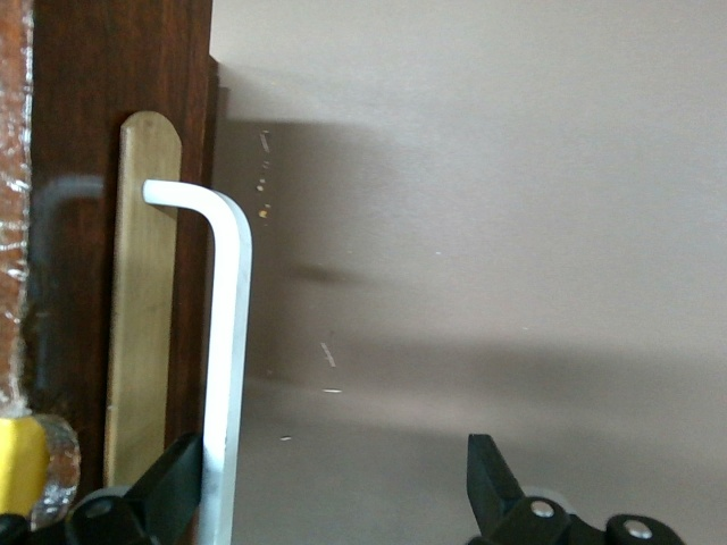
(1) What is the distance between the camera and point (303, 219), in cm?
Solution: 28.3
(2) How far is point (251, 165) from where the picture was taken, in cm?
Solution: 28.6
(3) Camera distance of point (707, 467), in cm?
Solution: 25.3
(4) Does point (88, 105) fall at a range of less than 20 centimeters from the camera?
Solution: Yes
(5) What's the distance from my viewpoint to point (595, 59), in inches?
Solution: 9.7
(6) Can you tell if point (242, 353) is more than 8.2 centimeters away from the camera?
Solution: Yes
